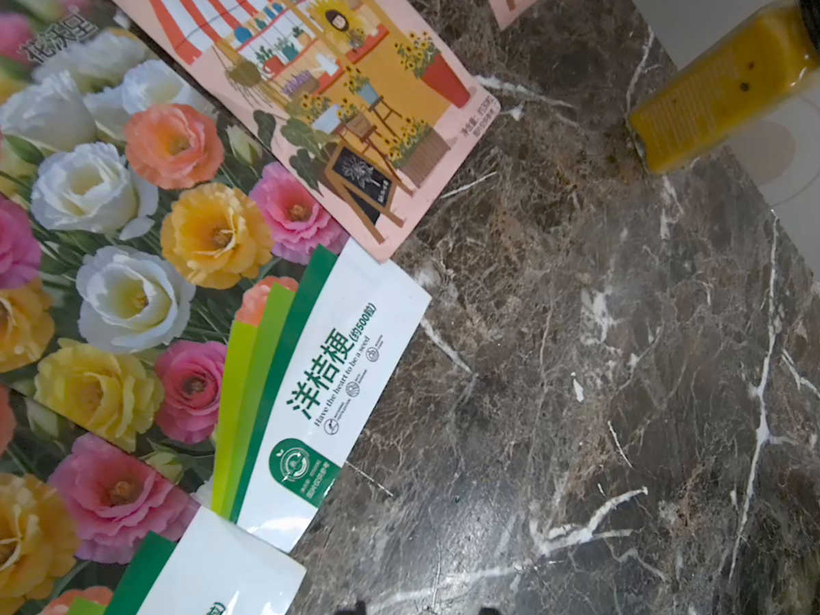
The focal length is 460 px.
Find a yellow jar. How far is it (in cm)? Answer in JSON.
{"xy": [724, 85], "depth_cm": 24.3}
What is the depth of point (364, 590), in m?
0.177
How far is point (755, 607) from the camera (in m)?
0.285
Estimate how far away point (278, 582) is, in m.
0.162
